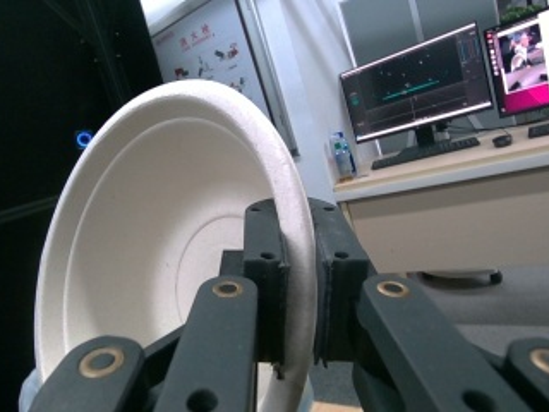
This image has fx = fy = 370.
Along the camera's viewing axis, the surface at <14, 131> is 1.3 metres out.
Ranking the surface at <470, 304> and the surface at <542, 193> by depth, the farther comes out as the surface at <470, 304>.
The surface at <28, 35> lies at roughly 1.4 metres from the camera.
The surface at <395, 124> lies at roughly 1.8 metres from the camera.
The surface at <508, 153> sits 1.3 metres from the camera.
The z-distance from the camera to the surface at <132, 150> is 0.2 metres.
